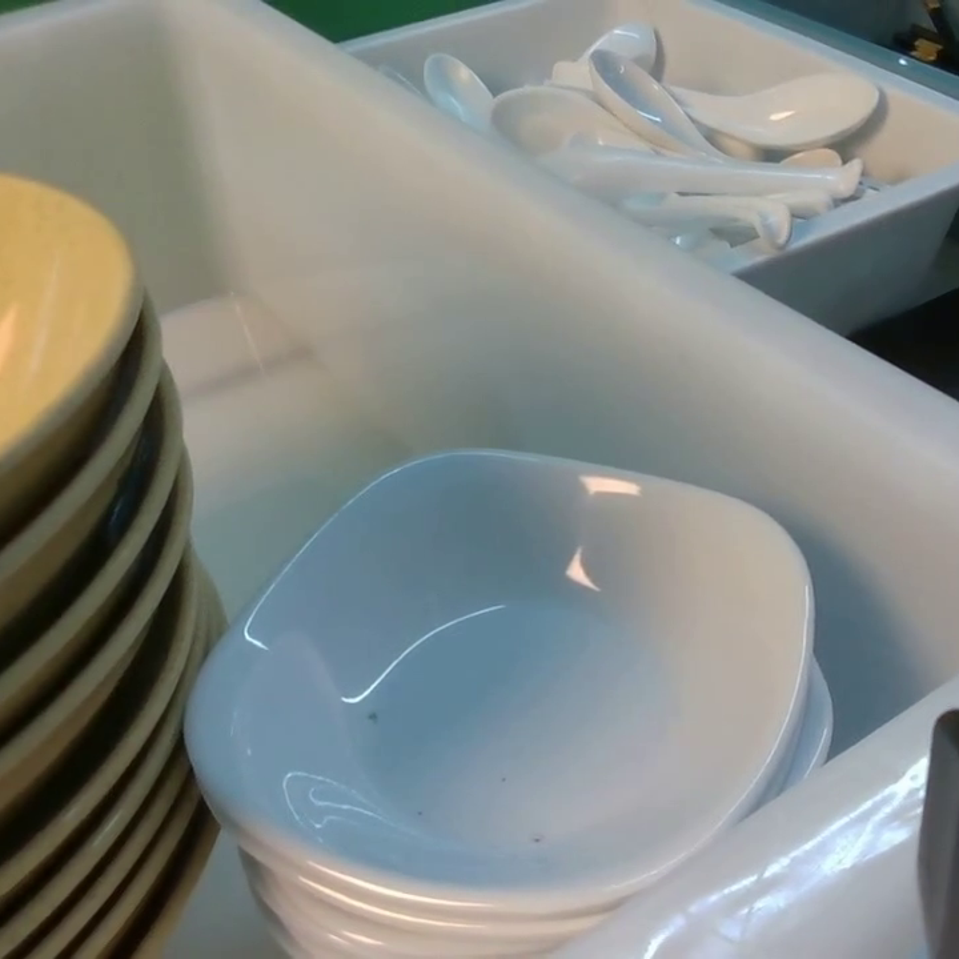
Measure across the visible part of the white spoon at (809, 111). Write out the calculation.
True size ~ 8.0 cm
Opposite edges: (699, 123), (876, 104)
Size in pixels = sqrt((876 - 699)**2 + (123 - 104)**2) = 178 px
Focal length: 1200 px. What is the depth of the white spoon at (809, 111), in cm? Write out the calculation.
Depth = focal length * true size / size in pixels = 1200 * 8.0 / 178 = 53.9 cm
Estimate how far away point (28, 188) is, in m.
0.272
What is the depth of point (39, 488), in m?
0.191
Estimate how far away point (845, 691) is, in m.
0.303
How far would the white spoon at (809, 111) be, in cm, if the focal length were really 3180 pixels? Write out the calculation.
Depth = focal length * true size / size in pixels = 3180 * 8.0 / 178 = 142.9 cm
